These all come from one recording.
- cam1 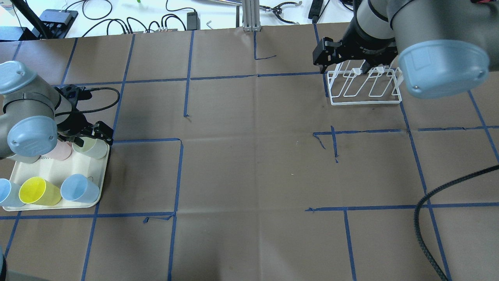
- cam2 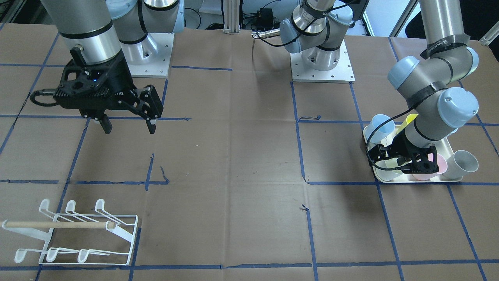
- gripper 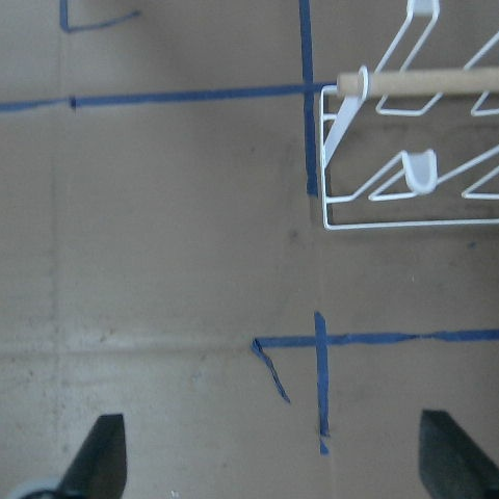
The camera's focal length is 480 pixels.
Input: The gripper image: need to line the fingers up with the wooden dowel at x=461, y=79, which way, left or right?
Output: right
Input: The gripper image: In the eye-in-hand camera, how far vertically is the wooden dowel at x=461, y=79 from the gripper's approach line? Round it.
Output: up: 14 cm
